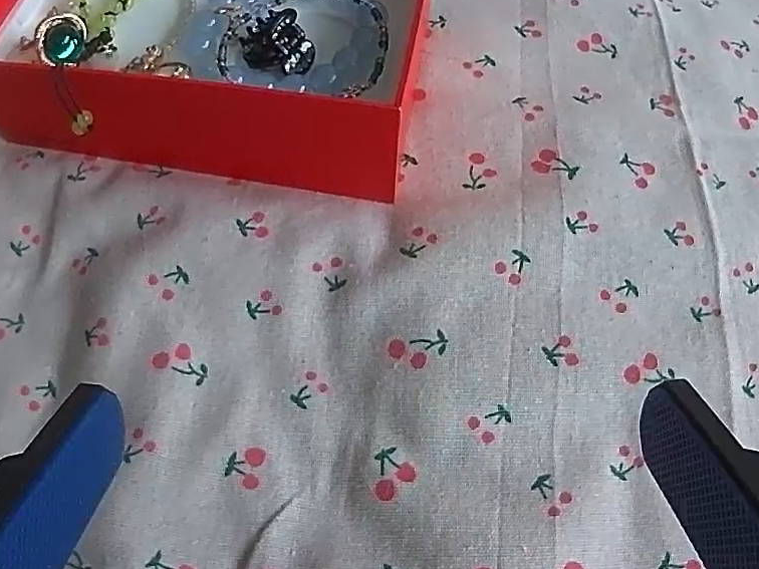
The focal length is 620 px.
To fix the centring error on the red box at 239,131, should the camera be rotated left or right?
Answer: left
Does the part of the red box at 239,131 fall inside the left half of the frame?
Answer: yes
